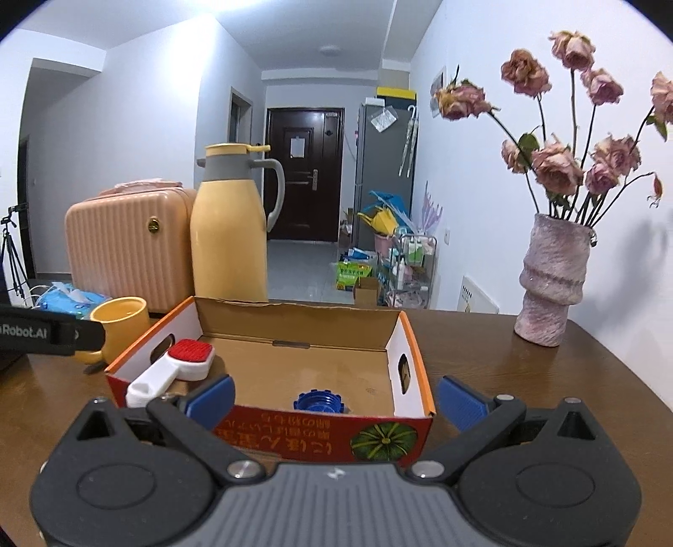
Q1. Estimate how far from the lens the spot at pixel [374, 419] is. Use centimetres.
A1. 24.3 centimetres

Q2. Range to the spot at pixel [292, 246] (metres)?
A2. 4.565 metres

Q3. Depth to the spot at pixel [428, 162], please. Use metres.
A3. 2.234 metres

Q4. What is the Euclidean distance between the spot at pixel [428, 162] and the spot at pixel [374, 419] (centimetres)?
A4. 243.6 centimetres

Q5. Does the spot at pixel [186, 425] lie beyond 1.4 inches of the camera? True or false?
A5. True

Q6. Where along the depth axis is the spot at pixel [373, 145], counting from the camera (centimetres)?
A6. 271.1 centimetres

